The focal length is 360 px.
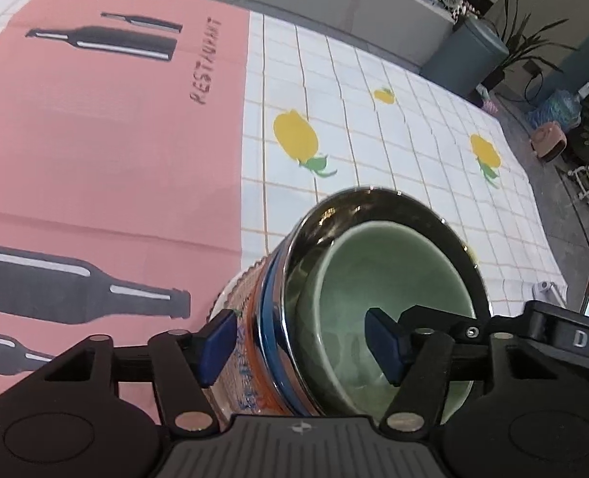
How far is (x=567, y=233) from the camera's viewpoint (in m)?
1.545

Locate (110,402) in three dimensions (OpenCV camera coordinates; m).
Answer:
(-0.038, 0.034, 0.061)

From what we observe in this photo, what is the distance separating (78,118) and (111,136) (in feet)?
0.122

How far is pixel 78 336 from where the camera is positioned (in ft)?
0.603

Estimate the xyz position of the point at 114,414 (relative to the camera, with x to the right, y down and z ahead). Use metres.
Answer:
(-0.035, 0.034, 0.058)

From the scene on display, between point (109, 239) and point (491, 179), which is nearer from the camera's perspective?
point (109, 239)

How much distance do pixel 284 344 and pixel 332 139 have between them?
278 millimetres

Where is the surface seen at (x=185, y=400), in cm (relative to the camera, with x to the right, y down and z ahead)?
(-2.3, 3.4, 6.8)

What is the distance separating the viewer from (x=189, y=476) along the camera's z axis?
0.046 m

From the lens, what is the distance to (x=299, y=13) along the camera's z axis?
1270mm

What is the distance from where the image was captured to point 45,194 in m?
0.209

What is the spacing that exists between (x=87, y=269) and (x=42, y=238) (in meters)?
0.040

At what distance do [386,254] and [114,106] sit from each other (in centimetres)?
25.0

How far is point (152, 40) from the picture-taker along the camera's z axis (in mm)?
318

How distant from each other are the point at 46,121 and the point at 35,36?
0.136 m

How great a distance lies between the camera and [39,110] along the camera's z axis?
0.756ft

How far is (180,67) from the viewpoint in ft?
1.034

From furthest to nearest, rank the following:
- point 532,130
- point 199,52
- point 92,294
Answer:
point 532,130 > point 199,52 > point 92,294

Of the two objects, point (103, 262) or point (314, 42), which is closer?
point (103, 262)

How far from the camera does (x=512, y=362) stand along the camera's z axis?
0.265ft

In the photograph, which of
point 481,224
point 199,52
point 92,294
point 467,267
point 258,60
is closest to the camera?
point 467,267

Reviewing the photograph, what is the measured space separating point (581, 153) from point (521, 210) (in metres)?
2.368

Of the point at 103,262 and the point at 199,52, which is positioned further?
the point at 199,52
